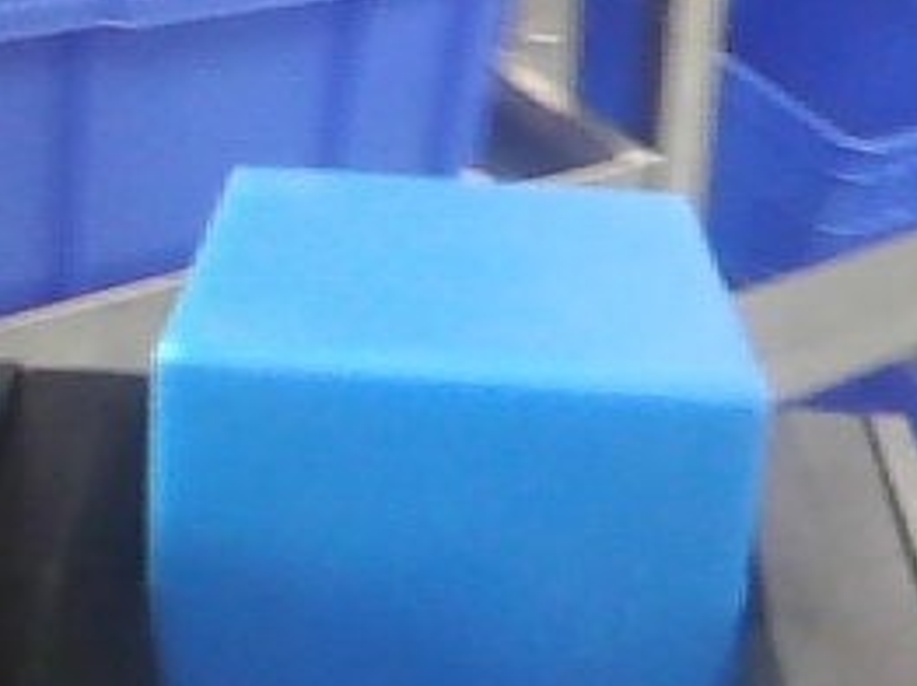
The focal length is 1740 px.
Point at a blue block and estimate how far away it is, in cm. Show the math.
Position in the image: (449, 540)
Edge pixels: (150, 523), (751, 550)
Size in the image = sqrt((751 - 150)^2 + (550 - 523)^2) = 602 px
Physical size: about 3.2 cm
Distance from the camera = focal length * physical size / size in the image = 1740 * 3.2 / 602 = 9.2 cm
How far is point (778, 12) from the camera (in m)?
1.68
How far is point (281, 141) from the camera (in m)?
0.80
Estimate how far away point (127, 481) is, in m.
0.10
